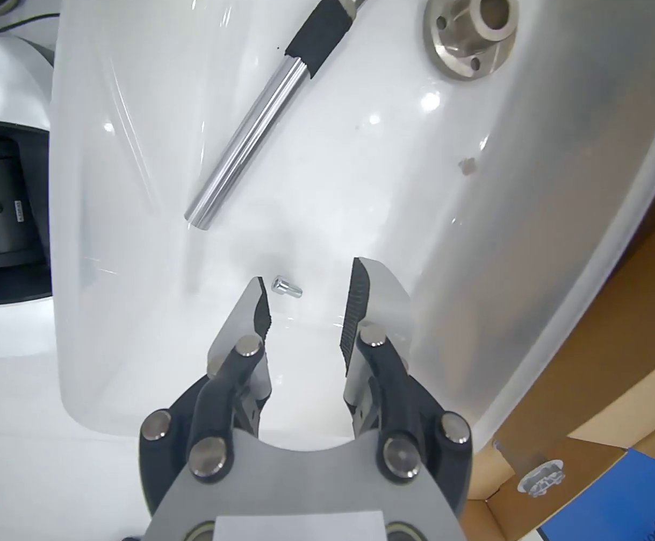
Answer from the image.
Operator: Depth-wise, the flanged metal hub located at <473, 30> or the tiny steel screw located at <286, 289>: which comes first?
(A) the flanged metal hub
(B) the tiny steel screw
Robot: (A) the flanged metal hub
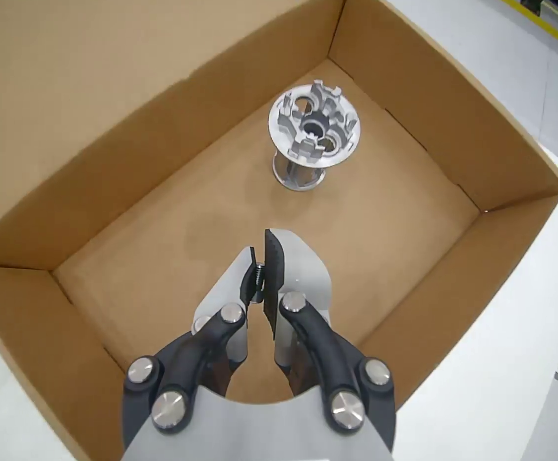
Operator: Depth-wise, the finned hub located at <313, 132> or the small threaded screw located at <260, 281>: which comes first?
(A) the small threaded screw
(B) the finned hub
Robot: (A) the small threaded screw
